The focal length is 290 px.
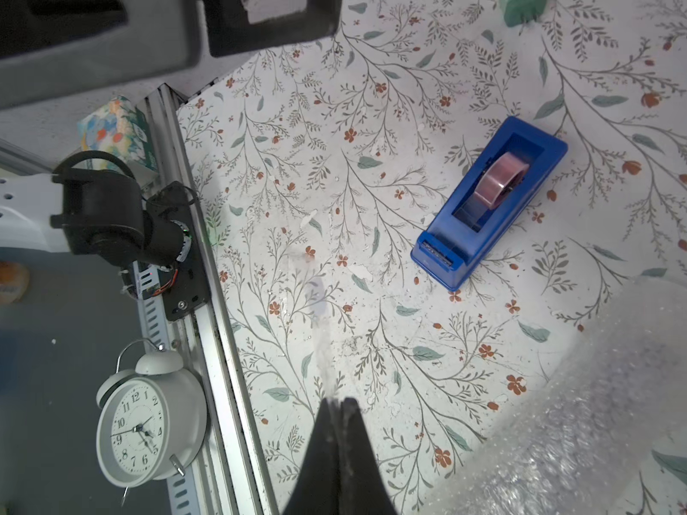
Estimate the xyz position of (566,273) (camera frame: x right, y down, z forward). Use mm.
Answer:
(222, 14, 289)

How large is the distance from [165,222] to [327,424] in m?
0.39

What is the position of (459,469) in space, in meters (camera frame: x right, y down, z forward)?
(0.109, 0.185, 0.274)

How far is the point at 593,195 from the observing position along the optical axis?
0.973 feet

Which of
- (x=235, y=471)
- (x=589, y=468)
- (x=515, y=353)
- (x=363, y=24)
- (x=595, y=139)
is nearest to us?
(x=589, y=468)

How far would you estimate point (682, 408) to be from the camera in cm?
24.1

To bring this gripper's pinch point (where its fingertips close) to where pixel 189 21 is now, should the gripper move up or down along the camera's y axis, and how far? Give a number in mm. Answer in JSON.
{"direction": "up", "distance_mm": 94}

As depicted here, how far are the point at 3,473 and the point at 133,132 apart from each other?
0.52 meters

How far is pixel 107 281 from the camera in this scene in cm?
46.3

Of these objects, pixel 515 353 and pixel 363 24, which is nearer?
pixel 515 353

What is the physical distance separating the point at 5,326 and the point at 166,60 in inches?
28.95

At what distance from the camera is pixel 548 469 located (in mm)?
226

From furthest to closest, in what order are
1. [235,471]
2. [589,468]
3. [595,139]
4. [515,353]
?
[235,471] > [595,139] > [515,353] > [589,468]

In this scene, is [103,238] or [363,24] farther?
[363,24]

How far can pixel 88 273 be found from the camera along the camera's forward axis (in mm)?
481

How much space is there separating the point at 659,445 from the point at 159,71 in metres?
0.40

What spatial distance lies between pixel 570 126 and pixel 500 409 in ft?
0.95

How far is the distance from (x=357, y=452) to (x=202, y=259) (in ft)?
1.30

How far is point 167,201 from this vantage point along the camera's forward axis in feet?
1.46

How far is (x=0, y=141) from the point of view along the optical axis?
19.62 inches

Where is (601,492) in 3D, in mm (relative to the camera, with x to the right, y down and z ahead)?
(191, 162, 217)

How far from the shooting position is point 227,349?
1.223ft

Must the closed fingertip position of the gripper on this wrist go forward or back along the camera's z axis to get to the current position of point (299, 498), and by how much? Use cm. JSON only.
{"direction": "back", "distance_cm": 3.7}

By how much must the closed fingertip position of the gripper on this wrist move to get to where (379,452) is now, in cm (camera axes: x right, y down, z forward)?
(3.7, 13.8, 20.4)

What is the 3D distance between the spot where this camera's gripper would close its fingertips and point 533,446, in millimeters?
233

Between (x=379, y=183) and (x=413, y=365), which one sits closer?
(x=413, y=365)

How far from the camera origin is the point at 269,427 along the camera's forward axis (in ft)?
1.11
